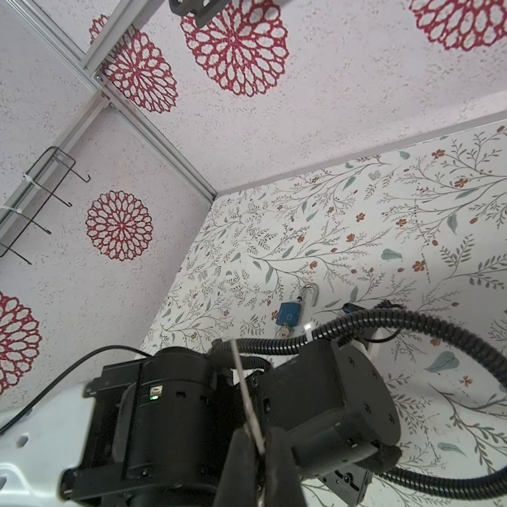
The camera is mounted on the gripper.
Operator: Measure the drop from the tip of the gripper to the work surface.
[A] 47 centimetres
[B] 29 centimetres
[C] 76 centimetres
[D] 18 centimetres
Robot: B
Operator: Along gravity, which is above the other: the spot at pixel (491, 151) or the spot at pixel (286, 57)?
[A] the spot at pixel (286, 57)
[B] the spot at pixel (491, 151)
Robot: A
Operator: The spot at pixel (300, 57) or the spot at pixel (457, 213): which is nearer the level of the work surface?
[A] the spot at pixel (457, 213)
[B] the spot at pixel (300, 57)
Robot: A
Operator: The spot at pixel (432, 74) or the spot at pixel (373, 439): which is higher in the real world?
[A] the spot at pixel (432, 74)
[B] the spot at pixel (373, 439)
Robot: B
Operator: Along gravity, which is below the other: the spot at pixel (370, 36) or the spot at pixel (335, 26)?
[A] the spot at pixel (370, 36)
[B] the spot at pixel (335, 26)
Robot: A
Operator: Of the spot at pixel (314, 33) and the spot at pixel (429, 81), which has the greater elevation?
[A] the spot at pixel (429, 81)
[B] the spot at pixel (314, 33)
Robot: B
